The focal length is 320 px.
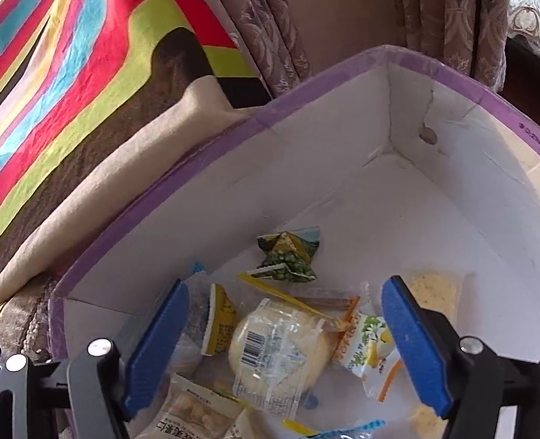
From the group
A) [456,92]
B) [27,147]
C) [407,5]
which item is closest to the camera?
[456,92]

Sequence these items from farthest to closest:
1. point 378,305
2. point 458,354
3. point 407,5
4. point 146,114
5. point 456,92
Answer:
point 407,5, point 378,305, point 146,114, point 456,92, point 458,354

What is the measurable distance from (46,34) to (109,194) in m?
0.334

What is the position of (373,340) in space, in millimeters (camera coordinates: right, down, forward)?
(66, 79, 189)

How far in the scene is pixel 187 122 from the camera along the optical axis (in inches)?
6.81

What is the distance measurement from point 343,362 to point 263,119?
0.538ft

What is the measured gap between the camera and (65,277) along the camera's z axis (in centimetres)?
19.1

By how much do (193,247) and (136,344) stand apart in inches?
6.76

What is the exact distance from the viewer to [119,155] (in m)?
0.180

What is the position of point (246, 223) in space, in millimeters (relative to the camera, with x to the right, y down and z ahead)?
(-18, 3, 256)

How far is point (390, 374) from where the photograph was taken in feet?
0.584

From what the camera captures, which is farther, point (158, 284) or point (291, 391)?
point (158, 284)

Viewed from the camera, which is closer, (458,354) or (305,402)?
(458,354)

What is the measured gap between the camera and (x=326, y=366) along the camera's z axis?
8.13 inches

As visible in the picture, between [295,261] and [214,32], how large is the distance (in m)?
0.309

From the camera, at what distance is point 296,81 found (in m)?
0.692

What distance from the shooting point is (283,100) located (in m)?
0.184

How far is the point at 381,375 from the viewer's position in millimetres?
178

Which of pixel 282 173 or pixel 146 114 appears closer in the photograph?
pixel 146 114

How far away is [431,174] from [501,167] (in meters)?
0.083

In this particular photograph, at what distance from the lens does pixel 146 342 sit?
76 mm

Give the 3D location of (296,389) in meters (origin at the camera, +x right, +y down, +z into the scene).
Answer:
(0.016, 0.112, 0.189)

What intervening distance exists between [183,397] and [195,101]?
21.0 centimetres
